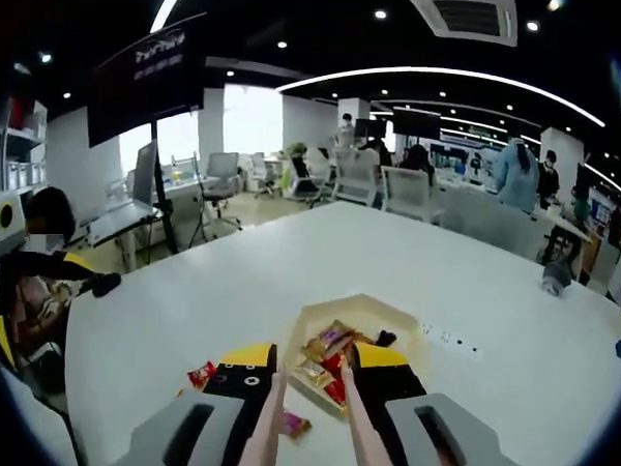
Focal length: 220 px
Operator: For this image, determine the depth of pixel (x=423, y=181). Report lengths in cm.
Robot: 148 cm.
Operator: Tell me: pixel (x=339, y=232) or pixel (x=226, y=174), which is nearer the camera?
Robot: Pixel (x=339, y=232).
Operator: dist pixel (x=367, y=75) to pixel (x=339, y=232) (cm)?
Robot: 502 cm.
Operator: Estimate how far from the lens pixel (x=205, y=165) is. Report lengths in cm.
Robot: 425 cm.
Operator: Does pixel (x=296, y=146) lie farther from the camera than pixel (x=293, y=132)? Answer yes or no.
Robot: No.
